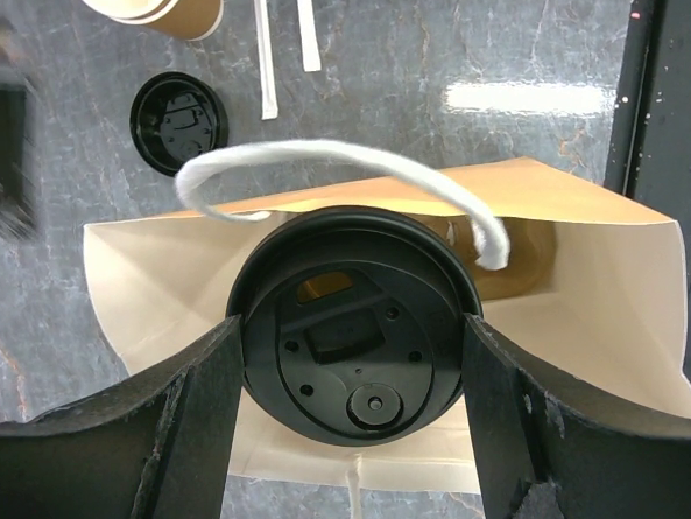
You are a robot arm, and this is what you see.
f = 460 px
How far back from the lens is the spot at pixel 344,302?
About 5.5 inches.

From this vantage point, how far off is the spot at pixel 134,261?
About 7.6 inches.

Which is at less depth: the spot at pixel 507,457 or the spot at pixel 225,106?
The spot at pixel 507,457.

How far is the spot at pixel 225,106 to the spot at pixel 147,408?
About 15.8 inches.

